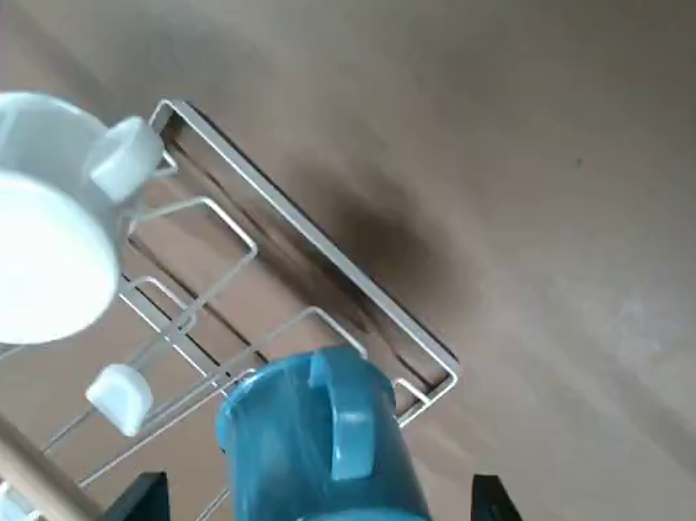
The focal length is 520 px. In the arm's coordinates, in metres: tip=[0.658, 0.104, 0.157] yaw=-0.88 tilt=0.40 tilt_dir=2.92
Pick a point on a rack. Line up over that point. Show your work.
Rack: pixel (310, 229)
Where the gripper would land: (325, 478)
Gap right in the image ≈ -0.070 m
Gap up in the image ≈ 0.041 m
Image right, in the arm's axes = (cos(yaw), sin(yaw)) = (cos(-0.88), sin(-0.88)) = (0.637, -0.771)
Image up, in the arm's axes = (-sin(yaw), cos(yaw)) = (0.771, 0.637)
Move = gap right · image right + gap up · image up = -0.070 · (0.637, -0.771) + 0.041 · (0.771, 0.637) = (-0.013, 0.080) m
Goal = tip + move = (0.658, 0.104) + (-0.013, 0.080) = (0.645, 0.184) m
Distance to move = √((-0.013)² + 0.080²) = 0.081 m
Lined up to begin with (within 0.02 m)? 0.081 ≥ 0.02, so no
